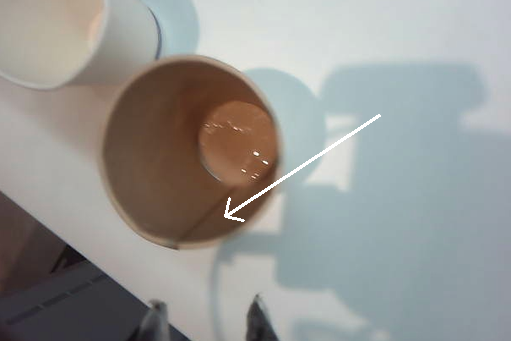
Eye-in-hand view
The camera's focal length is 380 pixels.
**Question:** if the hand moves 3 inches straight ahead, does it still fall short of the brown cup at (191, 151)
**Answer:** yep

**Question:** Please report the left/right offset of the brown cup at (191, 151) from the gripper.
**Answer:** 1.0 inches to the left

